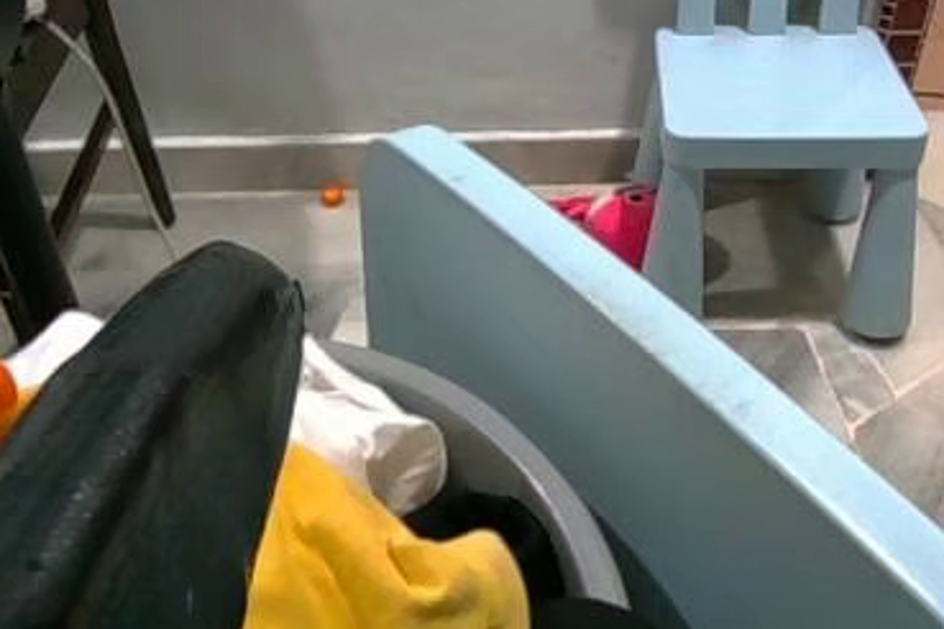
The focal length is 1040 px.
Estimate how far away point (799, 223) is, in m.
1.480
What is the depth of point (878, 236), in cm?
122.0
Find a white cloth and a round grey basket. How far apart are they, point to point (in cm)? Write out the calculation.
White cloth: pixel (392, 451), depth ≈ 37.6 cm
Round grey basket: pixel (495, 461), depth ≈ 42.2 cm
Difference in the image plane ≈ 3.7 cm
Depth difference = 42.2 - 37.6 = 4.6 cm
Distance = √(difference in the image plane² + depth difference²) = √(3.7² + 4.6²) = 5.9 cm
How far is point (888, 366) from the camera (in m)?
1.277
